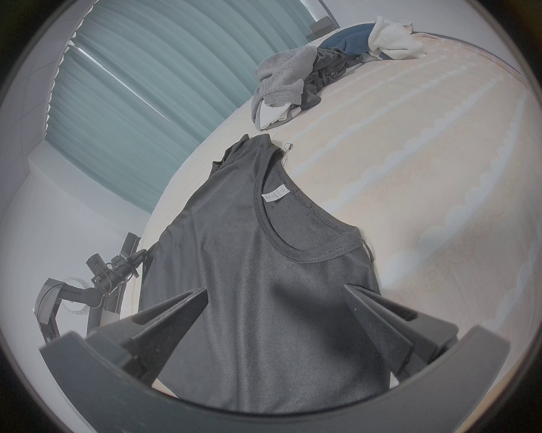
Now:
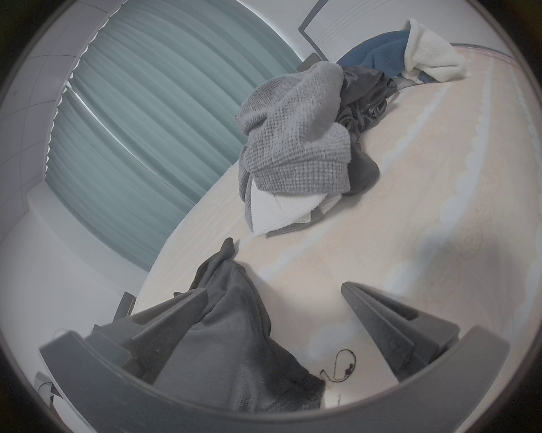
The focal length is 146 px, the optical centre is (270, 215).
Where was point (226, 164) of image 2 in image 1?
[231, 106]
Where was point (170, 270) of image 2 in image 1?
[187, 181]
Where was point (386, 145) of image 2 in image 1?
[330, 91]
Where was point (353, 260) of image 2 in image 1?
[298, 125]
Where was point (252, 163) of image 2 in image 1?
[264, 92]
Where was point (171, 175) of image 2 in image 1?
[178, 117]
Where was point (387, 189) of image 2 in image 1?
[319, 106]
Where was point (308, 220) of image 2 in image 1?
[285, 117]
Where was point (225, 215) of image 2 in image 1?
[238, 133]
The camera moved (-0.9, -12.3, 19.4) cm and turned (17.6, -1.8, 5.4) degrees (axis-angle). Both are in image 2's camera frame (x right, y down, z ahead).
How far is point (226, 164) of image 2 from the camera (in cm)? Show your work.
Match in image 1: (231, 106)
Lens distortion: too large to triangulate
Estimated depth ~ 127.2 cm
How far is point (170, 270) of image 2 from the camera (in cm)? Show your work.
Match in image 1: (187, 181)
Lens distortion: too large to triangulate
Estimated depth ~ 42.9 cm
